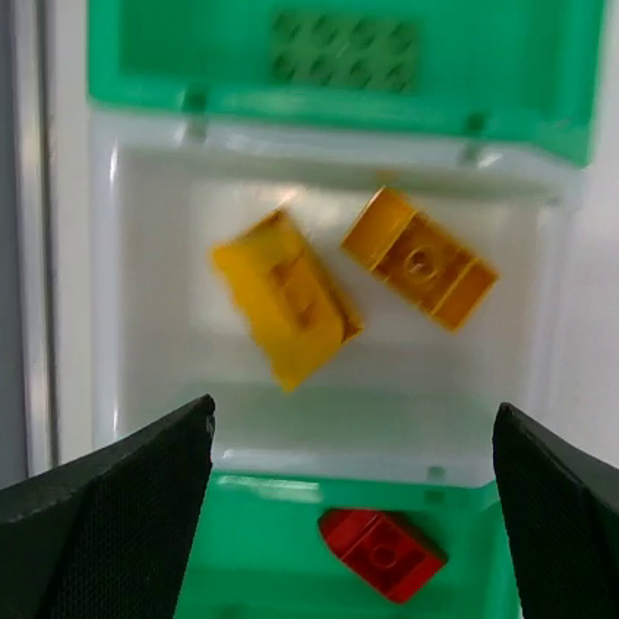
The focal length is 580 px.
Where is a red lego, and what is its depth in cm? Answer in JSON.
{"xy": [384, 550], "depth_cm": 27.3}
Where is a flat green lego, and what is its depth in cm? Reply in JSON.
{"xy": [344, 50], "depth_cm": 23.8}
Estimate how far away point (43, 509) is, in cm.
7.8
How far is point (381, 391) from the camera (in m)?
0.278
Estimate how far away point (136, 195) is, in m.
0.196
